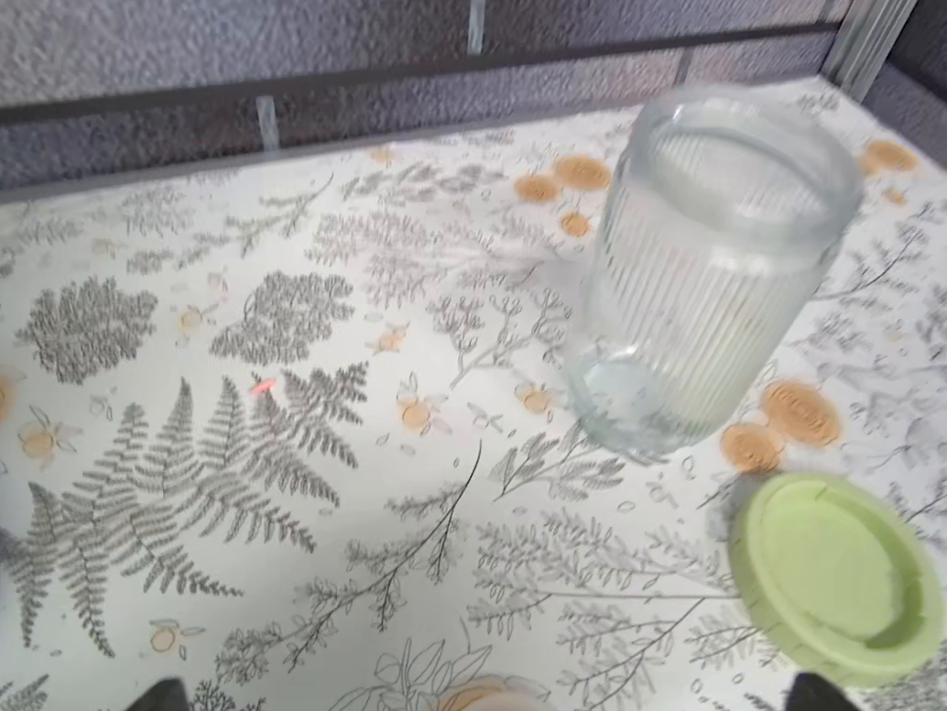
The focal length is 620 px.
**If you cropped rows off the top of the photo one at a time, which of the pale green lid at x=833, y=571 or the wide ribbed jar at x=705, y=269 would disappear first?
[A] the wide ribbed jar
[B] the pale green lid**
A

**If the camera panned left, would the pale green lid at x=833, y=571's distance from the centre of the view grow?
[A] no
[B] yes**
B

